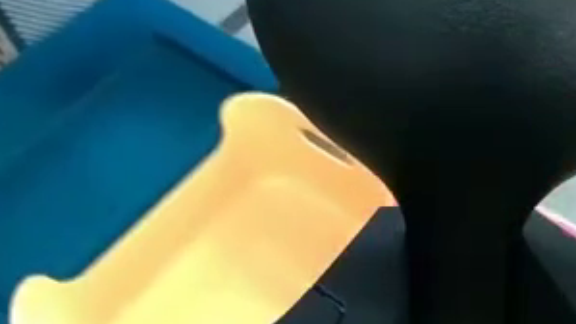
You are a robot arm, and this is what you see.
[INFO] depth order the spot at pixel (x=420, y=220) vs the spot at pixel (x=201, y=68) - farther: spot at pixel (x=201, y=68)
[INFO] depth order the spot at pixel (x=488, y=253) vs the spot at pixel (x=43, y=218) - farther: spot at pixel (x=43, y=218)
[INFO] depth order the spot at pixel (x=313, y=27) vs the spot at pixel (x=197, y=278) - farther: spot at pixel (x=197, y=278)
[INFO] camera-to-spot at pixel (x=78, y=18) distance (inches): 21.3
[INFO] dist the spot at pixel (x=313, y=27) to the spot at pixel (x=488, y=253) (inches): 1.6
